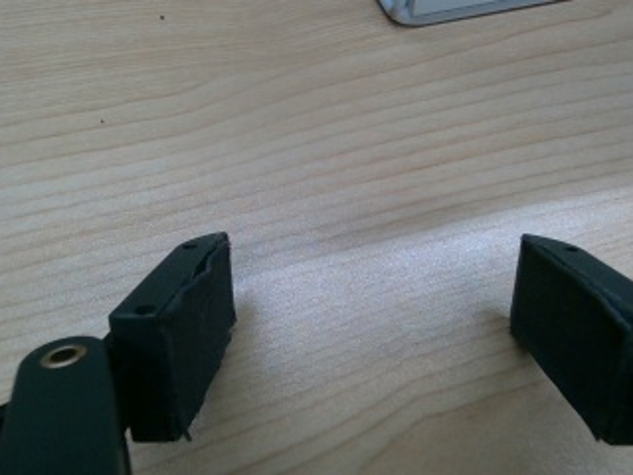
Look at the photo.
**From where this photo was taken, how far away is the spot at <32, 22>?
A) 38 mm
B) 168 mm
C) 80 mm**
B)

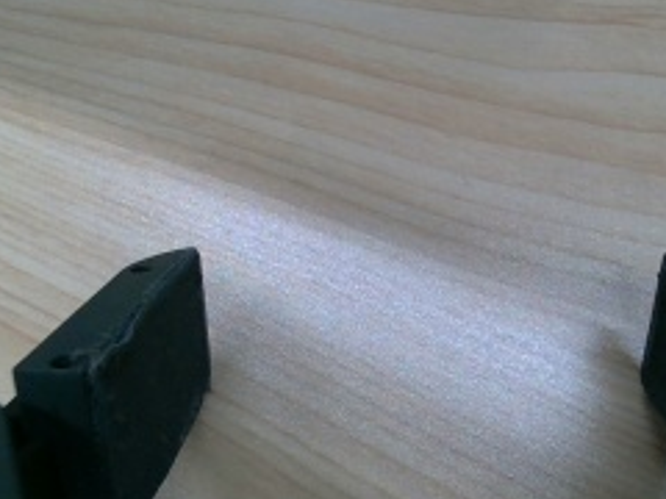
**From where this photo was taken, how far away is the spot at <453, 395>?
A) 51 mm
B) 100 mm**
B)

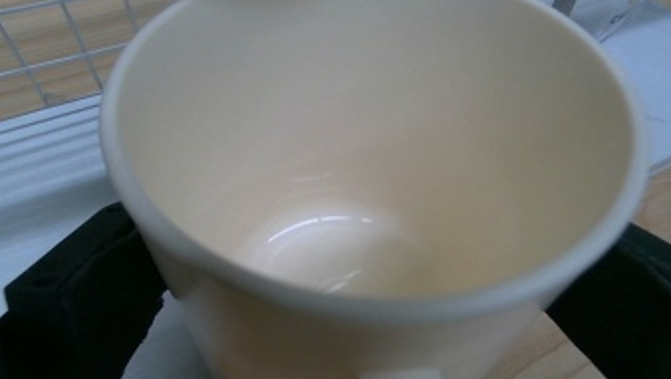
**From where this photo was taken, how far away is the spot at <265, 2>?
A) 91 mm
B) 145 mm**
A)

